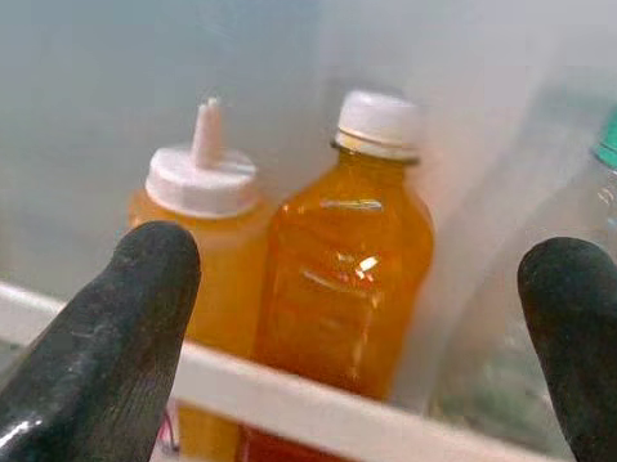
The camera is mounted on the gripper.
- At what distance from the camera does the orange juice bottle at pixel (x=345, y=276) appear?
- About 6.9 in.
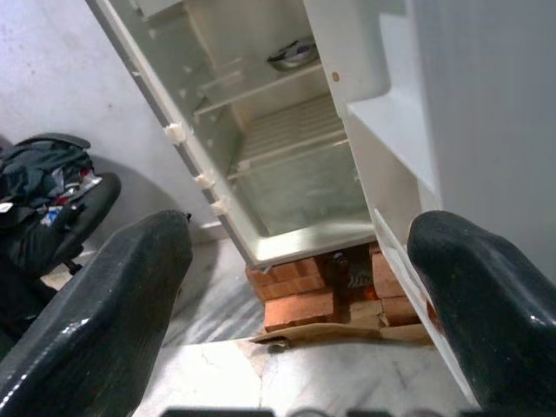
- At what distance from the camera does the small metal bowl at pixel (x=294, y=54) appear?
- About 30.4 in.
